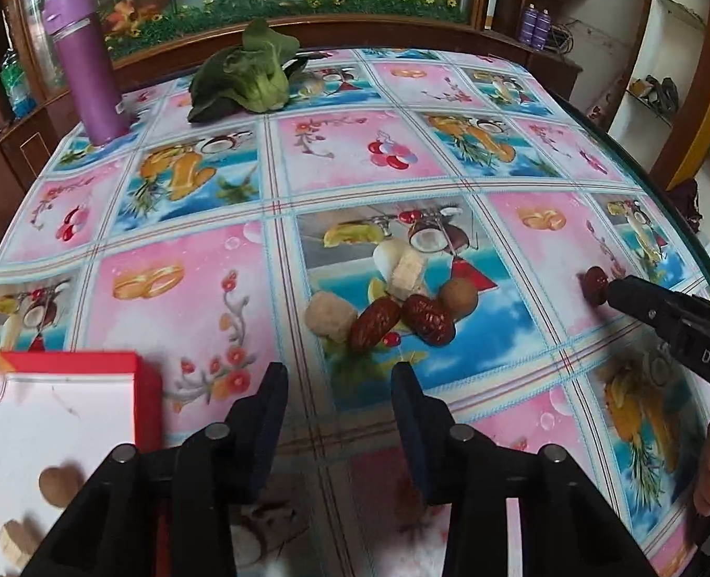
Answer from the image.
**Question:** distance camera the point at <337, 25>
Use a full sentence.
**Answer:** The camera's distance to the point at <337, 25> comes out to 32.8 inches.

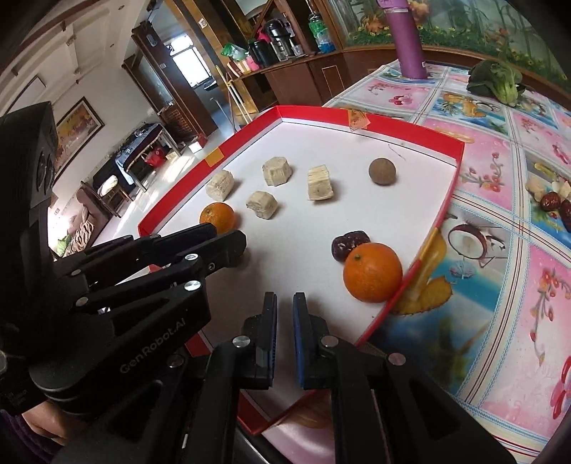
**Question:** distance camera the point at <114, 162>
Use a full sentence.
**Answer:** The camera's distance to the point at <114, 162> comes out to 107.4 inches.

